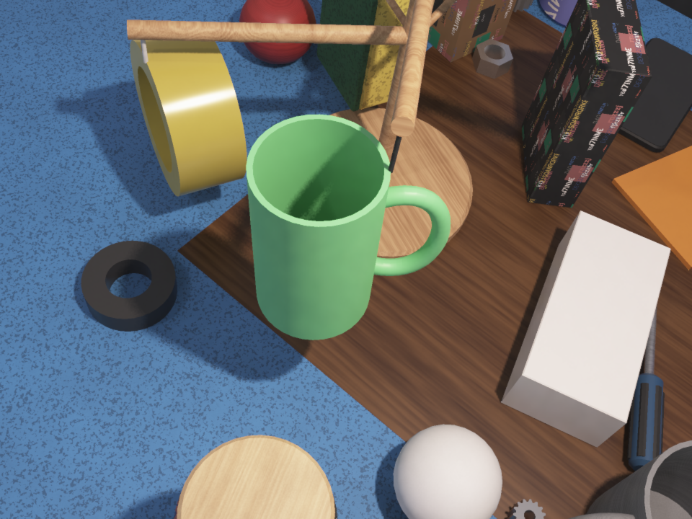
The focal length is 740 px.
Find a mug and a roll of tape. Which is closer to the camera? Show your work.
Mug: pixel (329, 256), depth ~ 35.0 cm
Roll of tape: pixel (119, 266), depth ~ 53.9 cm
Comparison: 35.0 < 53.9
Answer: mug
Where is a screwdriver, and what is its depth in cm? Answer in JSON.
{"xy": [646, 410], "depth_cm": 51.7}
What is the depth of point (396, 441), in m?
0.506
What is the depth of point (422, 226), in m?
0.588
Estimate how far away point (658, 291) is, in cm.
53.6
